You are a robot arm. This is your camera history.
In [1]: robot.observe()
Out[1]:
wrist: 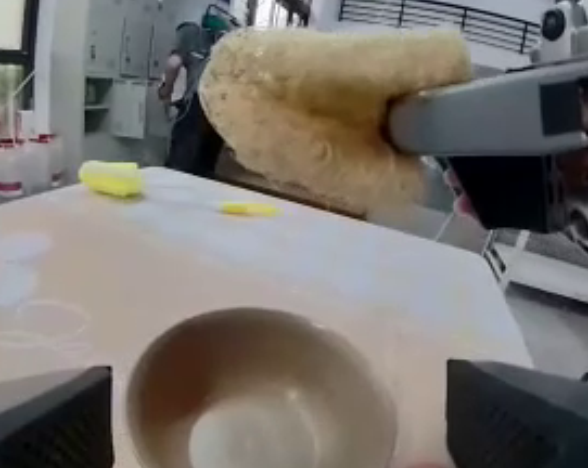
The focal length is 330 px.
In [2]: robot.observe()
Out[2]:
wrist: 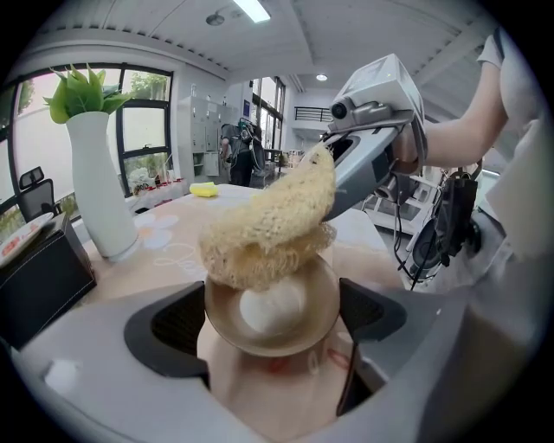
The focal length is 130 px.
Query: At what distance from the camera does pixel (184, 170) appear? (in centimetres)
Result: 198.6
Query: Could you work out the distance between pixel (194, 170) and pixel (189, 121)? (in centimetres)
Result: 81.9
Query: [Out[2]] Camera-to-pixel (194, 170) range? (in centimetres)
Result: 202.1
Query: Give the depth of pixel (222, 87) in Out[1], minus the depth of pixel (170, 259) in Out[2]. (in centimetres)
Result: -6.0
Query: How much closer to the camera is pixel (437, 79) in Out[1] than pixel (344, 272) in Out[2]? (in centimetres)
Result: 6.2
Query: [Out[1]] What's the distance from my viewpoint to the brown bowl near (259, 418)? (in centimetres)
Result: 16.3
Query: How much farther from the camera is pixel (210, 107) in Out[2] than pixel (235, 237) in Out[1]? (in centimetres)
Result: 137.3
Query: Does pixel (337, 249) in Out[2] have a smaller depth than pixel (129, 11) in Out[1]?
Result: yes
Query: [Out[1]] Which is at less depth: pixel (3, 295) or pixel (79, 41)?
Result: pixel (3, 295)
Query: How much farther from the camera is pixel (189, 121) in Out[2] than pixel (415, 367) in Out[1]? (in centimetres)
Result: 132.0
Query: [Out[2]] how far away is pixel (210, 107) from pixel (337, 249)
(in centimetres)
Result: 280.2
